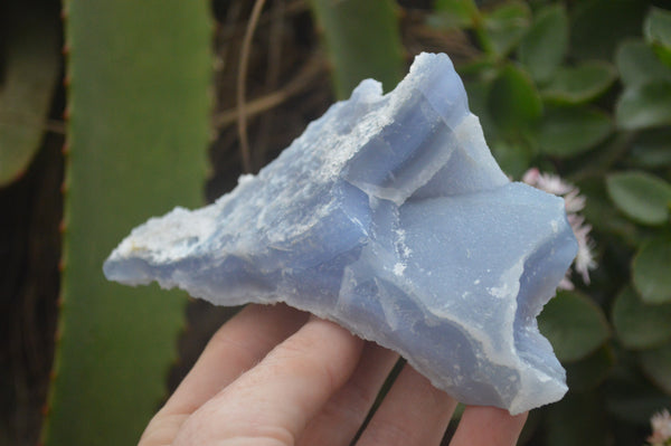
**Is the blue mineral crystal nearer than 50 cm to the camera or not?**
yes

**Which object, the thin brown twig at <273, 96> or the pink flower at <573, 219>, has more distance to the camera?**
the thin brown twig

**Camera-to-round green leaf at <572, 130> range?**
40.1 cm

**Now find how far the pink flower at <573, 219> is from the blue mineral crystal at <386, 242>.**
9.2 cm

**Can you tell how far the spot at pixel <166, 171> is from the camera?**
40.1 cm

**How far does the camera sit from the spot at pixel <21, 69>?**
44.8 cm

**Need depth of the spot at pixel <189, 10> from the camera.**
40.3 cm

